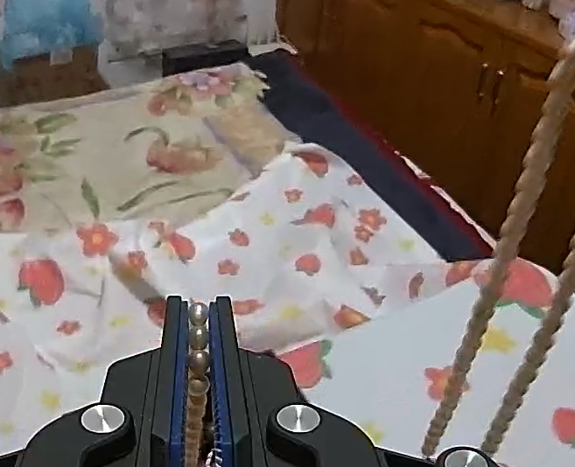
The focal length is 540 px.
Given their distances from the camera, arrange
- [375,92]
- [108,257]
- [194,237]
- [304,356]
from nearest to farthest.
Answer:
[304,356], [108,257], [194,237], [375,92]

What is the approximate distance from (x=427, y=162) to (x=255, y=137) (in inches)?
31.01

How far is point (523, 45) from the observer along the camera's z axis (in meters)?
1.284

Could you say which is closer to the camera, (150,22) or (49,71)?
(49,71)

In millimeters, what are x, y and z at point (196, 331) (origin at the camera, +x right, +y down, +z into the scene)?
(-20, 22, 116)

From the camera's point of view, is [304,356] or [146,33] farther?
[146,33]

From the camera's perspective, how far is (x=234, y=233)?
0.869m

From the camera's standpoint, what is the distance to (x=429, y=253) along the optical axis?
2.963ft

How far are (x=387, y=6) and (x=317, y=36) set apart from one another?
456mm

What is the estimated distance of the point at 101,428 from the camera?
76 mm

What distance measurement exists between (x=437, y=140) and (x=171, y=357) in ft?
5.540

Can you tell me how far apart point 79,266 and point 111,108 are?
56.6 cm

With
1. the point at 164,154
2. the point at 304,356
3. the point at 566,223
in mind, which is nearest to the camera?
the point at 304,356

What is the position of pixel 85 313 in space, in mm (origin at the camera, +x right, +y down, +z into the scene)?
(-281, 118, 718)

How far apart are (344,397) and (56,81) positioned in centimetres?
162.1

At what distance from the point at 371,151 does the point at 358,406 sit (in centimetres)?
85.8

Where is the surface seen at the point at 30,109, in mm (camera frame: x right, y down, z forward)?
(-609, -291, 1154)

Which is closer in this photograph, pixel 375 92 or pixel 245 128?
pixel 245 128

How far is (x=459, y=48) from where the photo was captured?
4.834 feet

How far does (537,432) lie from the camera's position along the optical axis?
344 millimetres

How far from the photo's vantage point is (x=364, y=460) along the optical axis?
0.075 metres

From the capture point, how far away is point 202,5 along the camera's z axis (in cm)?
196.6

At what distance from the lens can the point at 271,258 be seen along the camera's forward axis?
2.678 ft
